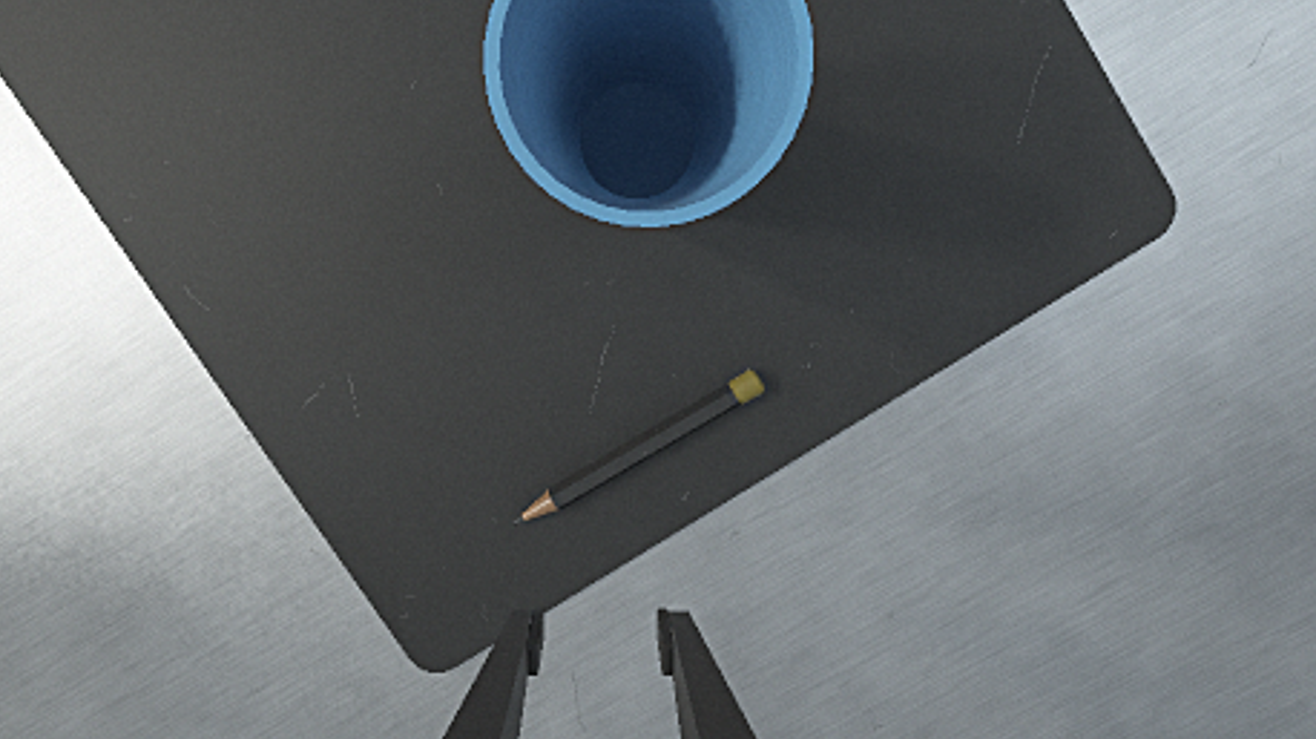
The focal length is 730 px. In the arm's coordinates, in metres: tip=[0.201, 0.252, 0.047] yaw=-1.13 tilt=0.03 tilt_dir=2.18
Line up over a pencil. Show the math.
Pencil: at (647, 444)
Going straight down, the gripper lands at: (610, 462)
Error right in the image ≈ 0.013 m
Error up in the image ≈ 0.007 m
Image right, in the arm's axes = (cos(yaw), sin(yaw)) = (cos(-1.13), sin(-1.13)) = (0.427, -0.904)
Image up, in the arm's axes = (-sin(yaw), cos(yaw)) = (0.904, 0.427)
Move = error right × image right + error up × image up = 0.013 × (0.427, -0.904) + 0.007 × (0.904, 0.427) = (0.012, -0.009) m
New position = tip + move = (0.201, 0.252) + (0.012, -0.009) = (0.213, 0.243) m
Distance to move = √(0.012² + (-0.009)²) = 0.015 m
Lined up before the move (within 0.02 m)? 0.015 < 0.02, so yes
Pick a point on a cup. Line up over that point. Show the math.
Cup: at (647, 56)
Going straight down, the gripper lands at: (610, 462)
Error right in the image ≈ 0.011 m
Error up in the image ≈ 0.135 m
Image right, in the arm's axes = (cos(yaw), sin(yaw)) = (cos(-1.13), sin(-1.13)) = (0.427, -0.904)
Image up, in the arm's axes = (-sin(yaw), cos(yaw)) = (0.904, 0.427)
Move = error right × image right + error up × image up = 0.011 × (0.427, -0.904) + 0.135 × (0.904, 0.427) = (0.127, 0.048) m
New position = tip + move = (0.201, 0.252) + (0.127, 0.048) = (0.328, 0.300) m
Distance to move = √(0.127² + 0.048²) = 0.136 m
Lined up before the move (within 0.02 m)? 0.136 ≥ 0.02, so no
